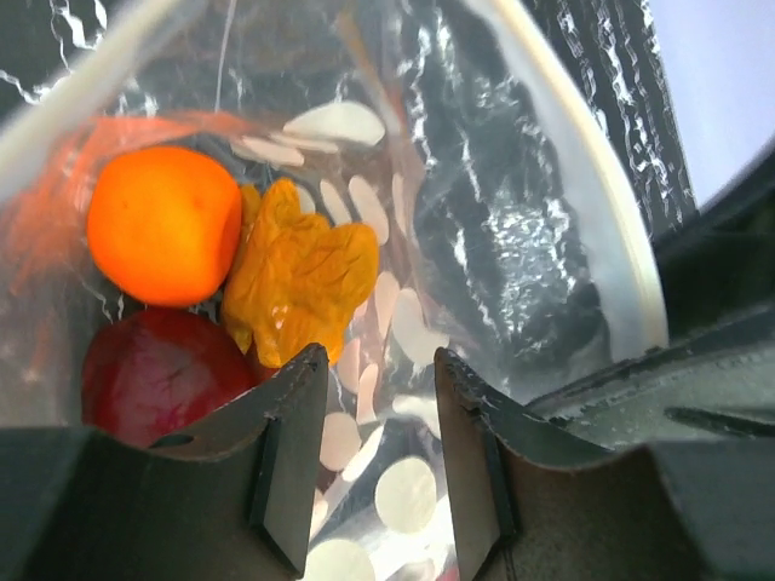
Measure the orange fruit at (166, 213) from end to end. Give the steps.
Actual span ≈ 7.4 cm
Edge pixels: (144, 302), (183, 147)
Span in the image = √((183 - 144)² + (302 - 147)²) = 160 px
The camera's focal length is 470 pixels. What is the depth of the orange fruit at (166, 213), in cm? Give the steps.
Depth = focal length × actual span / span in the image = 470 × 7.4 / 160 = 21.7 cm
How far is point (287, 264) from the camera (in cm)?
21.8
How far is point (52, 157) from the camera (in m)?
0.232
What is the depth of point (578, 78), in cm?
46.4
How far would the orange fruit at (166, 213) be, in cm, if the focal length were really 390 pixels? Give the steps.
Depth = focal length × actual span / span in the image = 390 × 7.4 / 160 = 18.0 cm
